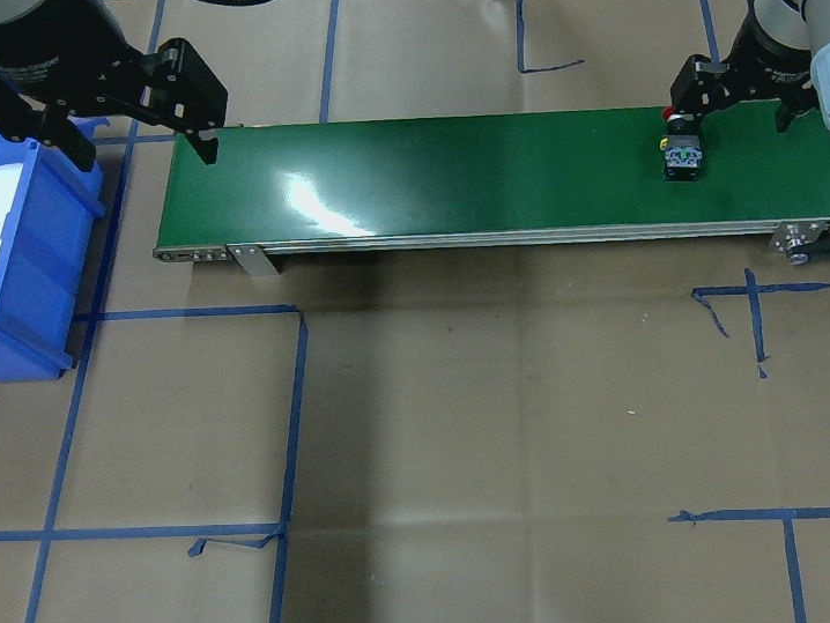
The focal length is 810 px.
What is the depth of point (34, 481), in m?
0.831
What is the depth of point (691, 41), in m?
1.021
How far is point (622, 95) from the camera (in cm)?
98.8
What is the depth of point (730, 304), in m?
0.868
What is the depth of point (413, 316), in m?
0.881
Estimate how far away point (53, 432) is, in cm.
85.2
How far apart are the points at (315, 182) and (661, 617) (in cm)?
56.7
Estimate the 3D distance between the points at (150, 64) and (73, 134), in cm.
11.8
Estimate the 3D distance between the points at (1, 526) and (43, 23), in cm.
58.9
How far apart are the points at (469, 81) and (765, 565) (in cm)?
65.2
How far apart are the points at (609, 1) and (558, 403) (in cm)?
54.9
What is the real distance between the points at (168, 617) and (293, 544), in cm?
13.1
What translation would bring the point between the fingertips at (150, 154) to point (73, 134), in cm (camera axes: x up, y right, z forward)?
1.0, -4.5, -2.1
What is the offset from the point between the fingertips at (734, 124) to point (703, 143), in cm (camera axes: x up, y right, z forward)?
-1.0, -2.0, 4.6
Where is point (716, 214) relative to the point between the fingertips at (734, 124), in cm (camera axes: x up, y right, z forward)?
-8.9, -1.4, 2.0
